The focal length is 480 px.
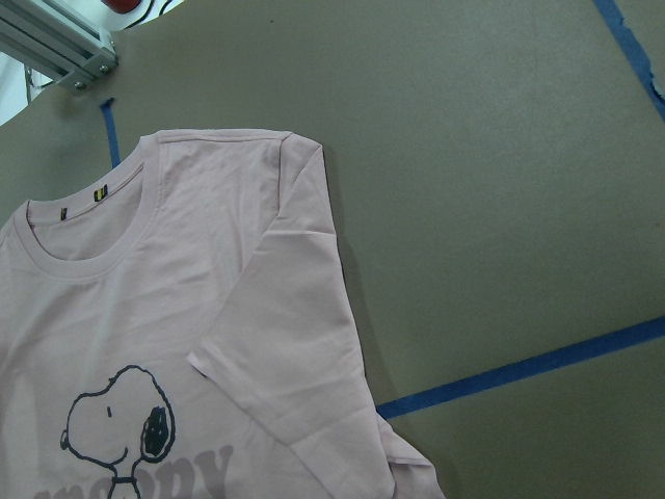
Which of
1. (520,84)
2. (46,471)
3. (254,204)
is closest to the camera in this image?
(520,84)

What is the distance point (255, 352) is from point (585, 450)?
8.56 inches

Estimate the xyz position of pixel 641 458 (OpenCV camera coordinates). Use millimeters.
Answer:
(162, 111, 251)

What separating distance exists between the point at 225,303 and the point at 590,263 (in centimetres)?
25.1

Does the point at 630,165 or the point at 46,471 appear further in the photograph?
the point at 46,471

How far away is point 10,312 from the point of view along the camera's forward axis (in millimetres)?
463

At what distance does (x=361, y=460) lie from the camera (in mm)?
304

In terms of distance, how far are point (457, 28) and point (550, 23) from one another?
0.06m

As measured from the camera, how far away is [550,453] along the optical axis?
0.878ft

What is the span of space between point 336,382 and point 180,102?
11.12 inches

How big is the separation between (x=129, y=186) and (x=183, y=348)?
0.16 m

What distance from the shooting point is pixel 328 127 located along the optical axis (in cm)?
36.6

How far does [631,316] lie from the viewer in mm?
265

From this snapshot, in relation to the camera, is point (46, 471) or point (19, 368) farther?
point (19, 368)

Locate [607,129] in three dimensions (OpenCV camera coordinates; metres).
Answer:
(0.165, -0.071, 0.289)

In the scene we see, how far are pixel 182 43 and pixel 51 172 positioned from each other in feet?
0.61

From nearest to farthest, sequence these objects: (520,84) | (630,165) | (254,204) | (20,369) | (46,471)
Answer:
(630,165)
(520,84)
(254,204)
(46,471)
(20,369)

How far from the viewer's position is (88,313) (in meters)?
0.42

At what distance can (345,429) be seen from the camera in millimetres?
311

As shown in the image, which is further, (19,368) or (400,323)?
(19,368)

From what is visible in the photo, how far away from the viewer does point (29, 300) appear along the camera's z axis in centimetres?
45.6

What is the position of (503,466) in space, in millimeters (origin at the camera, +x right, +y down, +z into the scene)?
(97, 125, 275)

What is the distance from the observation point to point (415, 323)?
311mm
